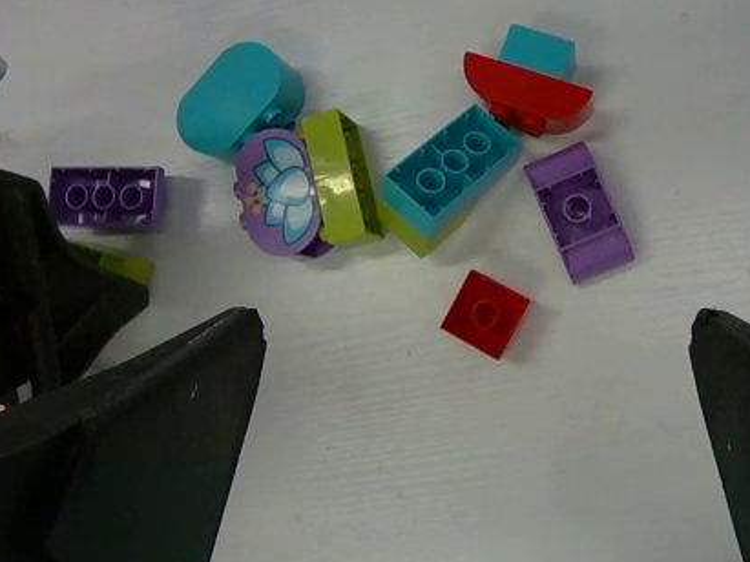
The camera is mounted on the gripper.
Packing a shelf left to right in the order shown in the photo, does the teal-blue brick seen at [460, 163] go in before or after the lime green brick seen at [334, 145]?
after

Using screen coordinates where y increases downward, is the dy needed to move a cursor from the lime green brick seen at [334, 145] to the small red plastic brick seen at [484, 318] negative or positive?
positive

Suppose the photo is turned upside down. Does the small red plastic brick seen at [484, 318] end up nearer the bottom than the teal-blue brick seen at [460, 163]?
no

